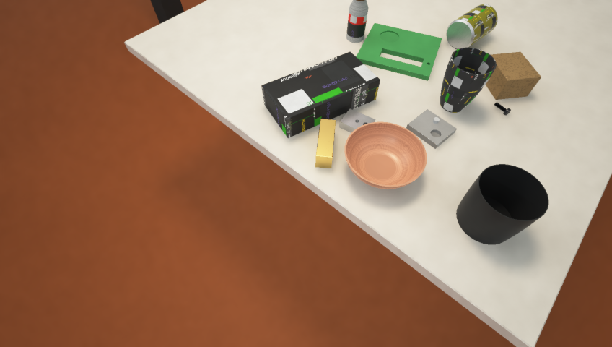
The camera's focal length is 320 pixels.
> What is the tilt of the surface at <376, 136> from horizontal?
52 degrees
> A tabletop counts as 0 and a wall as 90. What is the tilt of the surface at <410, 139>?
69 degrees
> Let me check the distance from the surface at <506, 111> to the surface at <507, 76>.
72 mm
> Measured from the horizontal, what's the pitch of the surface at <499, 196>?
85 degrees
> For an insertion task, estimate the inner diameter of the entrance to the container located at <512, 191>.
95 mm
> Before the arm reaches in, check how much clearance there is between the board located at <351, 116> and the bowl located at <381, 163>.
14 mm
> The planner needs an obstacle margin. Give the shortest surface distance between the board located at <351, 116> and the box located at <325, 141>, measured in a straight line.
17 mm
